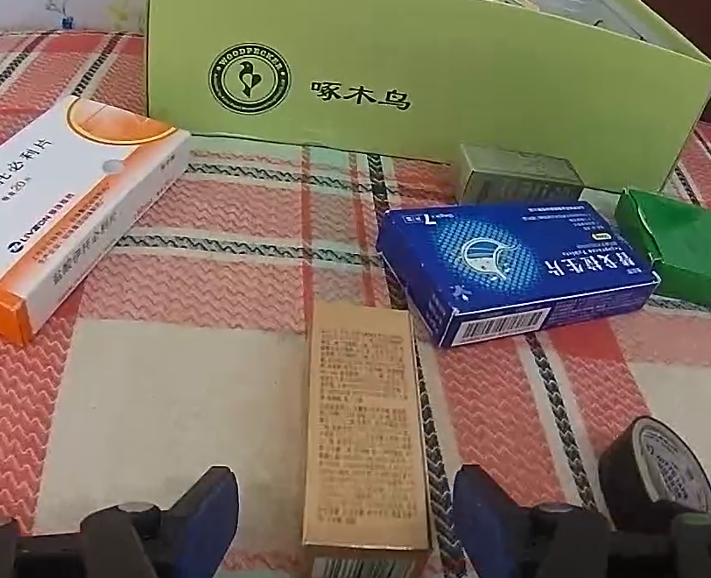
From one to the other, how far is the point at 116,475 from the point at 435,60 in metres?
0.213

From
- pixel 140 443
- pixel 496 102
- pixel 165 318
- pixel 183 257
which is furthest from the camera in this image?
pixel 496 102

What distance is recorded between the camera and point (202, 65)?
0.268 meters

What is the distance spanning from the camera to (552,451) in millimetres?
199

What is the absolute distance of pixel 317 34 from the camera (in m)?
0.262

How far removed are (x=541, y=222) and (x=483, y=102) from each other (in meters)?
0.068

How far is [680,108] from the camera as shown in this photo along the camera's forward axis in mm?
295

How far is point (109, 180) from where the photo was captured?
0.741 feet

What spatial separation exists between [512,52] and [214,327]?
177 mm

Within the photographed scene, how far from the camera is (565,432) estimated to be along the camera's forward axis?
0.206 metres

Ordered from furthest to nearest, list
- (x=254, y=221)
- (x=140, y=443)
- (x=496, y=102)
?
(x=496, y=102) > (x=254, y=221) > (x=140, y=443)

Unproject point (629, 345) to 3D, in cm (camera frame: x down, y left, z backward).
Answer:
(2.2, -11.2, -24.8)

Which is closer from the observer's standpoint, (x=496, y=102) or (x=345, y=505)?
(x=345, y=505)

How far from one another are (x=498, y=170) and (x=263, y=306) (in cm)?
12.7

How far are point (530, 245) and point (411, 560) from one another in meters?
0.144

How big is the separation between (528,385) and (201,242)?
0.425 feet

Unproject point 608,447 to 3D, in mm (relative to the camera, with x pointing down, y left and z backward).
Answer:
(52, -84, -199)

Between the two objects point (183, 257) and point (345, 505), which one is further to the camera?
point (183, 257)

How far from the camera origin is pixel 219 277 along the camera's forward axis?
22.8cm

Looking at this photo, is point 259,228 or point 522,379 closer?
point 522,379

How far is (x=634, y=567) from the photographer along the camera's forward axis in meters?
0.087

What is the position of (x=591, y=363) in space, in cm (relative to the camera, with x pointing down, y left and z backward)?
(2.8, -8.9, -23.4)

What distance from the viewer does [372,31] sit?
0.262 m
